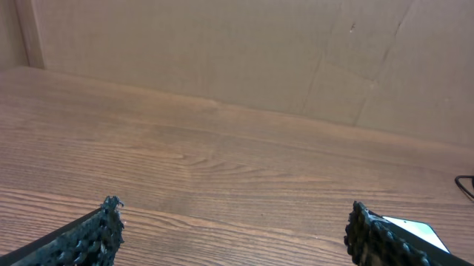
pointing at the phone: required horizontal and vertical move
Shift it 0.258 m right and 0.199 m down.

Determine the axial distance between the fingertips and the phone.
0.175 m along the approach axis.

